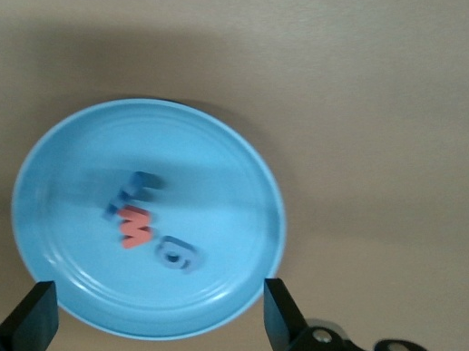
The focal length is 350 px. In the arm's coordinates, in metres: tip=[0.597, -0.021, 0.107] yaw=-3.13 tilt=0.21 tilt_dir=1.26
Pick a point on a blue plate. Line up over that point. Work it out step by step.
Blue plate: pixel (207, 202)
Going straight down, the gripper lands at: (178, 192)
Error right in the picture ~ 0.022 m
Error up in the picture ~ -0.008 m
Picture right, in the arm's axes = (cos(yaw), sin(yaw)) = (cos(-3.13), sin(-3.13)) = (-1.000, -0.012)
Picture up, in the arm's axes = (-sin(yaw), cos(yaw)) = (0.012, -1.000)
Move = error right * picture right + error up * picture up = 0.022 * (-1.000, -0.012) + (-0.008) * (0.012, -1.000) = (-0.022, 0.008) m
Target = tip + move = (0.597, -0.021) + (-0.022, 0.008) = (0.575, -0.013) m
Distance to move = sqrt((-0.022)**2 + 0.008**2) = 0.023 m
Already lined up (within 0.02 m)? 0.023 >= 0.02, so no
